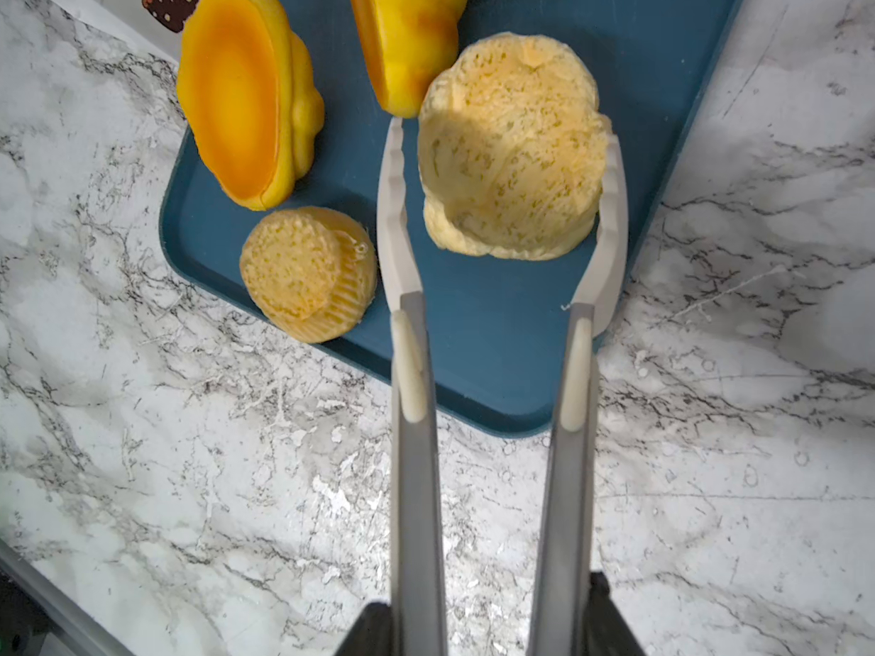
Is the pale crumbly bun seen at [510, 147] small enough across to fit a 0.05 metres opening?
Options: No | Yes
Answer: No
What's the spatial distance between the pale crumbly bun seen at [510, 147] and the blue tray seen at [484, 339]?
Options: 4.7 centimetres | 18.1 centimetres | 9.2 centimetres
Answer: 9.2 centimetres
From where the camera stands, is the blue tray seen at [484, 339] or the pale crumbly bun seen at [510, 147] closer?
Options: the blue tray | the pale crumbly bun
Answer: the pale crumbly bun
